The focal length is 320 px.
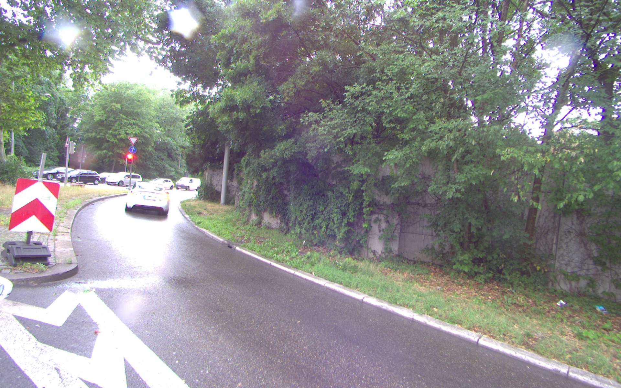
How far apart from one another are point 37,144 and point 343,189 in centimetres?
5636

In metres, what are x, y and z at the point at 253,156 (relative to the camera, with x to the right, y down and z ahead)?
(-2.20, -1.67, 11.97)

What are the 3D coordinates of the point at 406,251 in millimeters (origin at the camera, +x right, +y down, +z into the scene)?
(2998, 1487, 10180)

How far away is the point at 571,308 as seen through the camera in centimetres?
599

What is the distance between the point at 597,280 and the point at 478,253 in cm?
254

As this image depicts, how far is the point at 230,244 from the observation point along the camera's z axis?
10.1 metres

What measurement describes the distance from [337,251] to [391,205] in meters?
2.07

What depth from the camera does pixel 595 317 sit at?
5557 mm

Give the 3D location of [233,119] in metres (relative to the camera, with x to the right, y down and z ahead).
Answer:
(-2.38, -2.42, 9.62)

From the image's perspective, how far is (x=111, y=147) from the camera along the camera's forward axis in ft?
183

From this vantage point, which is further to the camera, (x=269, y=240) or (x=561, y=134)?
(x=269, y=240)

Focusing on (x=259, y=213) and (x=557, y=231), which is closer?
(x=557, y=231)

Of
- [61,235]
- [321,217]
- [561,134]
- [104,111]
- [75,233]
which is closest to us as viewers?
[561,134]

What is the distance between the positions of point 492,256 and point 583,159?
3.14 metres

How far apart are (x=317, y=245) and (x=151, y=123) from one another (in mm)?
60754

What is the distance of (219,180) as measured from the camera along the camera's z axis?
82.2 feet

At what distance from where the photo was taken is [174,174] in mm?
62594

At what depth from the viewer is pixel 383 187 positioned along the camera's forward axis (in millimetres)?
8626

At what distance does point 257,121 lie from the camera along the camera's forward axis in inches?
385

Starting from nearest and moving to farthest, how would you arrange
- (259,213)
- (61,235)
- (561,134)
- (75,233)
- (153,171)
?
(561,134), (61,235), (75,233), (259,213), (153,171)

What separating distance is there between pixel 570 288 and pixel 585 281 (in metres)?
0.34

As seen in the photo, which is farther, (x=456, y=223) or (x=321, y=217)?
(x=321, y=217)

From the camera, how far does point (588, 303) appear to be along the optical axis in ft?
21.2
